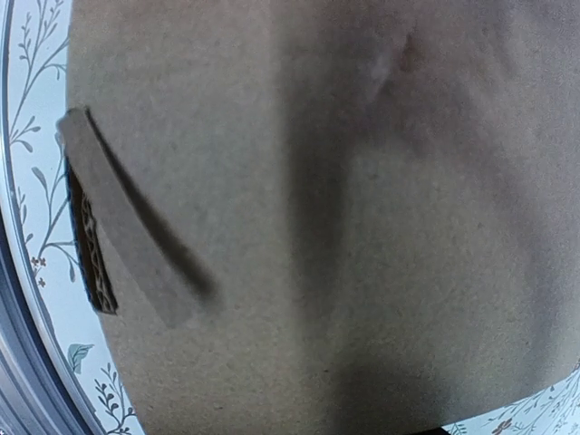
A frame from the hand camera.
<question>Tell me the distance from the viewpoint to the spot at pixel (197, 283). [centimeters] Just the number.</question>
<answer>9.0</answer>
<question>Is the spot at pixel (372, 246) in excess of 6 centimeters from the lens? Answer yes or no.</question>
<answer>yes</answer>
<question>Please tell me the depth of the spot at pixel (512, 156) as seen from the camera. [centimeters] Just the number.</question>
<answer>9.0</answer>
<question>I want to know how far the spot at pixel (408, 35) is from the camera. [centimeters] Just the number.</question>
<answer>8.3</answer>
